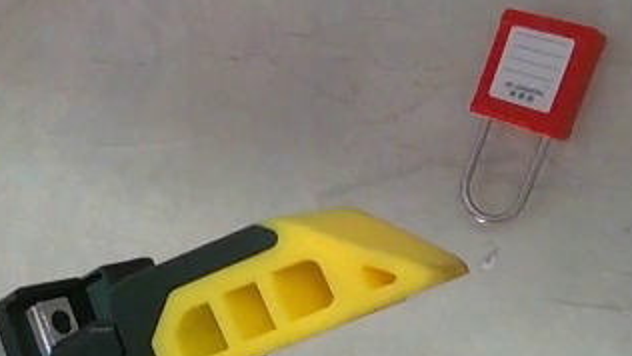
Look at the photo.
[request] What's the end-to-end length of the red padlock?
[a] 4 inches [b] 6 inches [c] 1 inch [d] 2 inches
[reply] [a]
[request] check: width of the red padlock < 3 inches?
[a] Yes [b] No
[reply] [a]
